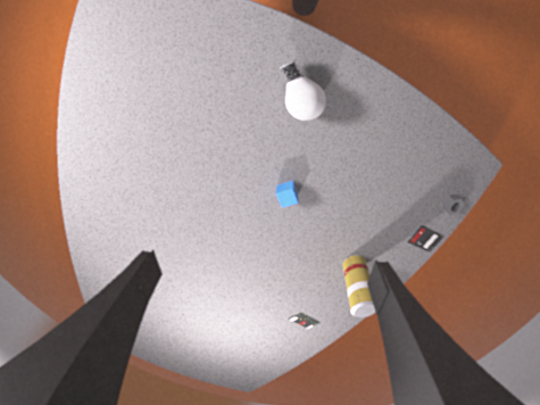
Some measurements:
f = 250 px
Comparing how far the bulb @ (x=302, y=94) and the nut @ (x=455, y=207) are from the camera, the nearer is the bulb.
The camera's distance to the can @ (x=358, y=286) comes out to 18 in.
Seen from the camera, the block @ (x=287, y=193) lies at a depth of 16 in.
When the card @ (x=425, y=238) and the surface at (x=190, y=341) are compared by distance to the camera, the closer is the card @ (x=425, y=238).
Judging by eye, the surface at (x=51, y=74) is 35 in from the camera.
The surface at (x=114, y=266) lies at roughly 25 in from the camera.
